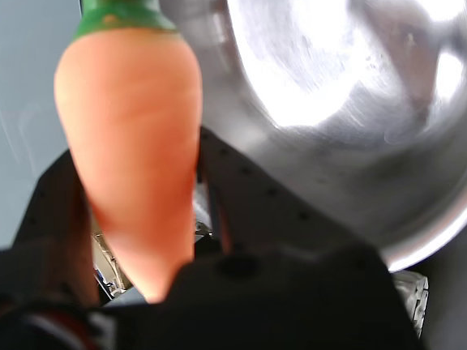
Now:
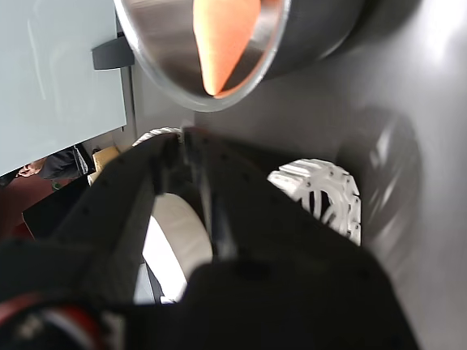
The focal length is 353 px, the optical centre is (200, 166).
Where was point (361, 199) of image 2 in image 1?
[428, 291]
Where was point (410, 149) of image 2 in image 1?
out of view
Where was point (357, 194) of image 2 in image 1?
[426, 289]
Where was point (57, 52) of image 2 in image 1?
[29, 130]
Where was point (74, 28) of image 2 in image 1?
[45, 99]
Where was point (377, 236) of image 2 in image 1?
[441, 319]
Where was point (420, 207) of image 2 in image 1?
out of view
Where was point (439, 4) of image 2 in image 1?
out of view
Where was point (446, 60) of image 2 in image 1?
out of view
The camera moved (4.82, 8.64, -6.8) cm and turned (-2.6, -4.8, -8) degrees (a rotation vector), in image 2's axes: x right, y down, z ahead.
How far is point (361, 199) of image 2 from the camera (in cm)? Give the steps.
In image 1: (428, 291)
Lens distortion: too large to triangulate
Depth by eye ~ 26.5 cm
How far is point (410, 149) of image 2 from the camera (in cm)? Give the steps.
In image 1: out of view, so can't triangulate
Depth by eye ~ 20.9 cm
